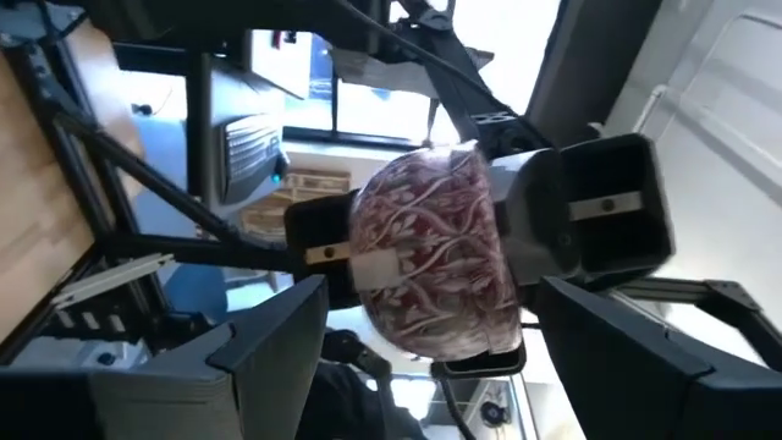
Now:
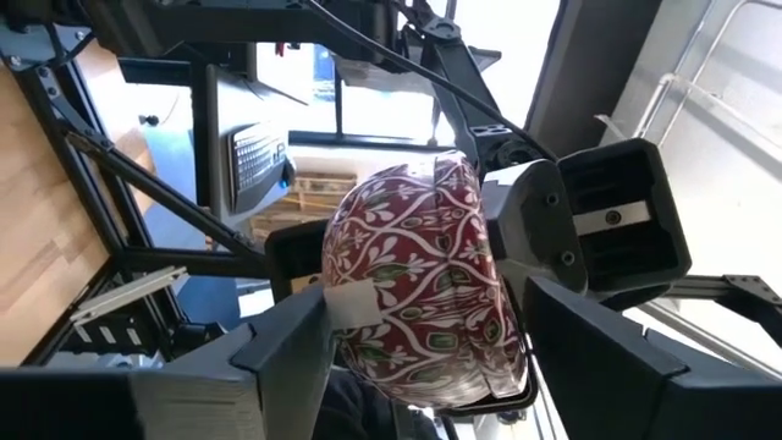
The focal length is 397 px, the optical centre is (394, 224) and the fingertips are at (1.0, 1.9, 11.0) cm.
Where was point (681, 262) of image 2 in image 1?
[666, 249]
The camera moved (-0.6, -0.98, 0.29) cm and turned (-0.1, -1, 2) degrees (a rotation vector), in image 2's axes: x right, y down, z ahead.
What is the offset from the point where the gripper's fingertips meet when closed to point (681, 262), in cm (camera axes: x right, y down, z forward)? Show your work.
Match in image 1: (666, 249)
Lens distortion: small
Corrected for the turn = (666, 249) rotated by (0.1, 1, -2) degrees = (677, 239)
Parallax in y = 239 - 262 = -23 px
Pixels from centre = 239 - 224 = 15 px
Depth = (focal length * move down - pixels from centre * move ahead) / parallax = (397 * (-0.98) - 15 * 0.29) / (-23) = (-389.06 - 4.35) / (-23) = -393.41 / (-23) = 17.1 cm
Right of the camera: about 12.5 cm
Down from the camera: about 1.7 cm
From the fingertips = (right, down, depth) - fingertips = (12.5, 1.7, 17.1) - (1.0, 1.9, 11.0) = (11.5, -0.2, 6.1) cm
Between the fingers? no
